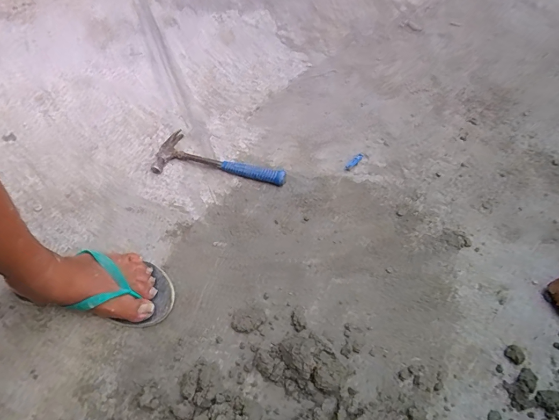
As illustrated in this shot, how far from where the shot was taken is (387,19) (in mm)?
1019

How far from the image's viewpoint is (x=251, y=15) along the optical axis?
106.4 centimetres

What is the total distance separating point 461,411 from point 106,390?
1.635ft

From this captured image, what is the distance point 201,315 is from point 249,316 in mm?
78

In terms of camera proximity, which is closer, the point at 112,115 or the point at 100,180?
the point at 100,180

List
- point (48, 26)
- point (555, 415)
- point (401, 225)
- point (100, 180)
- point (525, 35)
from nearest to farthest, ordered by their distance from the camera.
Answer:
point (555, 415) < point (401, 225) < point (100, 180) < point (525, 35) < point (48, 26)

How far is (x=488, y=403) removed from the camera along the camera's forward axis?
1.682 ft

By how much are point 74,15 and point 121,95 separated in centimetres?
44.3

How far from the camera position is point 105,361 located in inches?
21.79

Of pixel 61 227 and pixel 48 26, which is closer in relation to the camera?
pixel 61 227

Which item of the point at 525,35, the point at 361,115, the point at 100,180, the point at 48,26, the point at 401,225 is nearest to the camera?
the point at 401,225

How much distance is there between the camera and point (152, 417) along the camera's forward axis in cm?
51.0

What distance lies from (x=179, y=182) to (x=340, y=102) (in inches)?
15.71

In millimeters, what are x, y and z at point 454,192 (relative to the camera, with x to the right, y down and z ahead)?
(332, -33, 706)

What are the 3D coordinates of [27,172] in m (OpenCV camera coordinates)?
(-0.510, -0.075, 0.751)

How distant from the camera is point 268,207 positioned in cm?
69.3

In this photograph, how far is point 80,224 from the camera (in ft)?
2.220

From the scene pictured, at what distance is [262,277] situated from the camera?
2.041 feet

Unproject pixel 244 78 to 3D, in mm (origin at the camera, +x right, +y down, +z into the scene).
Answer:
(-84, -319, 903)

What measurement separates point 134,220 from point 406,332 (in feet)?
1.661

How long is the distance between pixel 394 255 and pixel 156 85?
68.3 centimetres

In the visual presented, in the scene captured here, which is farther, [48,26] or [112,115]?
[48,26]

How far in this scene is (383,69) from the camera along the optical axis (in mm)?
903
